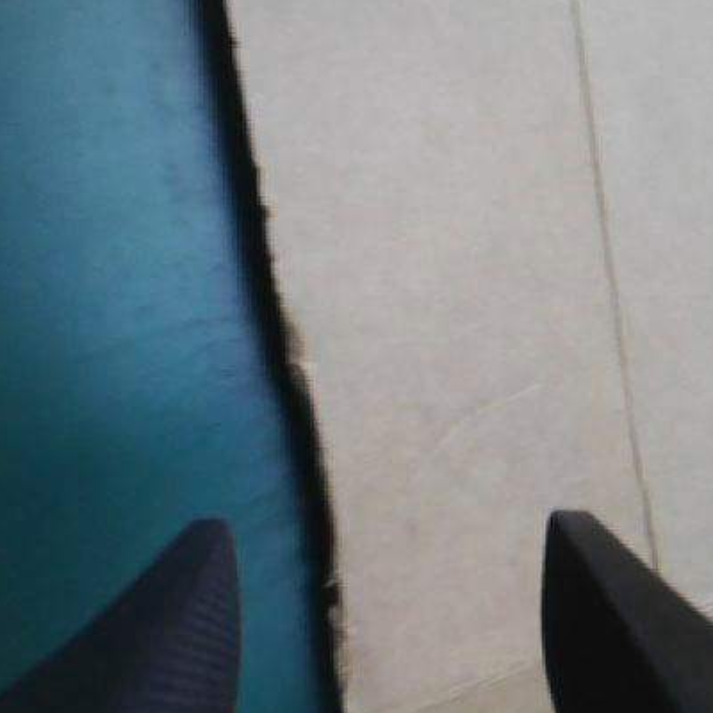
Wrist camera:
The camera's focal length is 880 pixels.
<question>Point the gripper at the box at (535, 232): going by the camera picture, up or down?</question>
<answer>up</answer>
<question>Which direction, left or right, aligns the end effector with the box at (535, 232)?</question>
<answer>right</answer>
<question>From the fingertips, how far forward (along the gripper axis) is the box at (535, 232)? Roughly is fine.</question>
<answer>13cm</answer>
